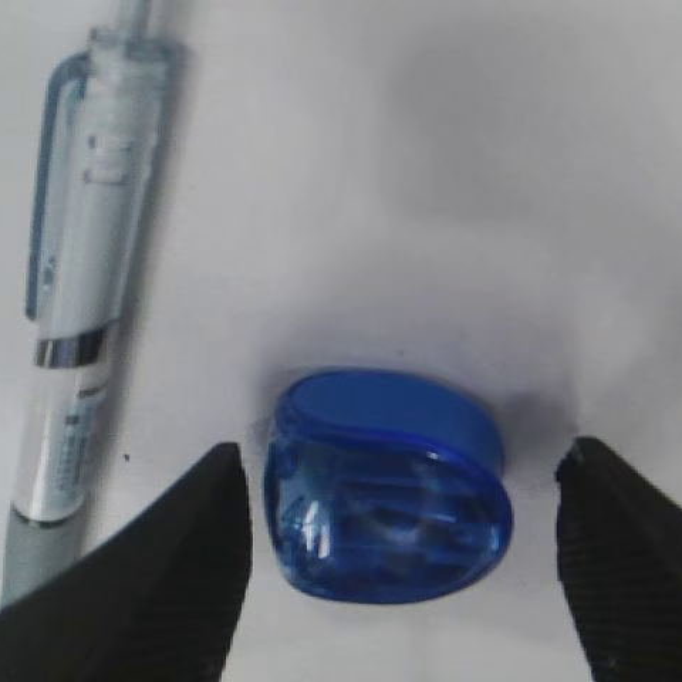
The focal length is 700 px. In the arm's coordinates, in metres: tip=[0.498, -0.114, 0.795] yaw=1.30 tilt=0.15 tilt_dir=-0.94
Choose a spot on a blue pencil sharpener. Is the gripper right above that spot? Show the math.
Blue pencil sharpener: at (382, 490)
Where the gripper would land: (400, 460)
Gap right in the image ≈ -0.002 m
Gap up in the image ≈ 0.004 m
Image right, in the arm's axes = (cos(yaw), sin(yaw)) = (cos(1.30), sin(1.30)) = (0.267, 0.964)
Image up, in the arm's axes = (-sin(yaw), cos(yaw)) = (-0.964, 0.267)
Move = gap right * image right + gap up * image up = -0.002 * (0.267, 0.964) + 0.004 * (-0.964, 0.267) = (-0.004, -0.001) m
Goal = tip + move = (0.498, -0.114) + (-0.004, -0.001) = (0.494, -0.115) m
Length of the move = sqrt((-0.004)^2 + (-0.001)^2) = 0.004 m
Lined up (within 0.02 m)? 0.004 < 0.02, so yes
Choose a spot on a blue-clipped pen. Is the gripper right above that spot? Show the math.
Blue-clipped pen: at (84, 327)
Where the gripper would land: (400, 460)
Gap right in the image ≈ -0.049 m
Gap up in the image ≈ 0.026 m
Image right, in the arm's axes = (cos(yaw), sin(yaw)) = (cos(1.30), sin(1.30)) = (0.267, 0.964)
Image up, in the arm's axes = (-sin(yaw), cos(yaw)) = (-0.964, 0.267)
Move = gap right * image right + gap up * image up = -0.049 * (0.267, 0.964) + 0.026 * (-0.964, 0.267) = (-0.038, -0.040) m
Goal = tip + move = (0.498, -0.114) + (-0.038, -0.040) = (0.460, -0.154) m
Length of the move = sqrt((-0.038)^2 + (-0.040)^2) = 0.055 m
Lined up (within 0.02 m)? 0.055 >= 0.02, so no
